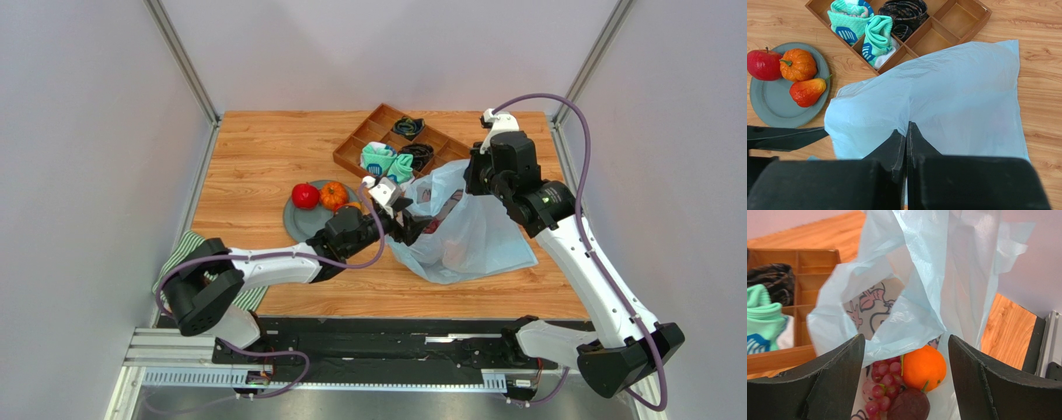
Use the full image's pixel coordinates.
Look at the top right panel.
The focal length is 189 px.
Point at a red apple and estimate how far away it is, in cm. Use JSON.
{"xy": [764, 64], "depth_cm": 42.0}
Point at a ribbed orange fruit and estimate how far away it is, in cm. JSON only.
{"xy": [799, 65], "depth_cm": 42.1}
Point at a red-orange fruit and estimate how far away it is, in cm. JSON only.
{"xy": [807, 91], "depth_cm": 41.1}
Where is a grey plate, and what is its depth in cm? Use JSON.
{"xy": [774, 109], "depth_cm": 47.2}
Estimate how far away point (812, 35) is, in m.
0.494
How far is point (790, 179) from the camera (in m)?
0.033
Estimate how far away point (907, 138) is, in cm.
10.9
